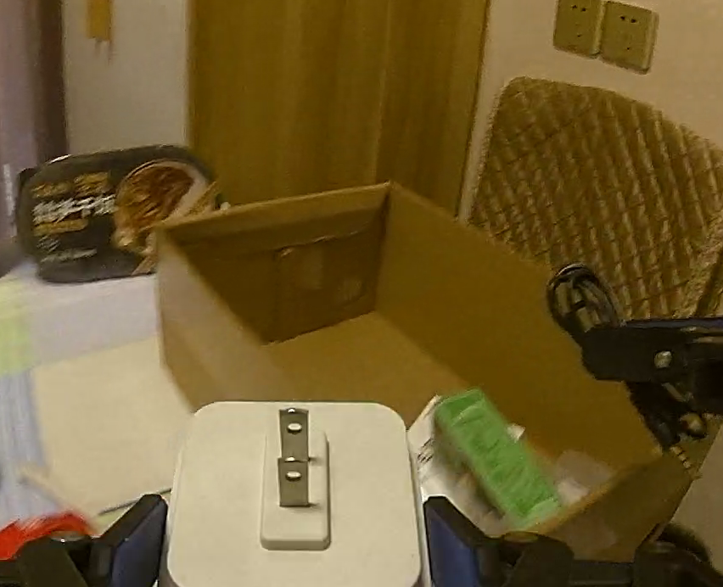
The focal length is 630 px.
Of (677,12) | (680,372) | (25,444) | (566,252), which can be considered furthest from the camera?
(566,252)

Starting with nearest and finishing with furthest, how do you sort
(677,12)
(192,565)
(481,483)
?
1. (192,565)
2. (481,483)
3. (677,12)

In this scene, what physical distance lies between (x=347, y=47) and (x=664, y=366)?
0.76 meters

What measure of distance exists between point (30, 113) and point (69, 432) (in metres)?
1.18

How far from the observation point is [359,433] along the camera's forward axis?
149mm

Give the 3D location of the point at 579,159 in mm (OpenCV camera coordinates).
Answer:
(303, -188, 834)

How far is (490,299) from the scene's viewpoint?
1.545 ft

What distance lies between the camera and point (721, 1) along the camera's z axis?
0.65m

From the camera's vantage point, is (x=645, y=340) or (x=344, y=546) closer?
(x=344, y=546)

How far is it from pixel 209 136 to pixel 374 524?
727mm

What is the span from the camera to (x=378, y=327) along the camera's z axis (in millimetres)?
579

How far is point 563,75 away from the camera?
88.6 centimetres

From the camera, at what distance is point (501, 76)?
98.4 cm

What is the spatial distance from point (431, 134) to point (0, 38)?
3.220 feet

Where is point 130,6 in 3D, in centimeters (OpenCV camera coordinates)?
(-33.9, -44.8, 85.6)

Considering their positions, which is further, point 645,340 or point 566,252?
point 566,252

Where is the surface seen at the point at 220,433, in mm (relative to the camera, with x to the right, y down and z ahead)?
(-33, 33, 146)

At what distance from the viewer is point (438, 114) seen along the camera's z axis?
3.302 ft

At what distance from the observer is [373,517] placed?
0.421ft

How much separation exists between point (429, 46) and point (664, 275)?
48.6 cm

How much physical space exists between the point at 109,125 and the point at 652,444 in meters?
1.03

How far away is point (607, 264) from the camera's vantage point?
31.99 inches
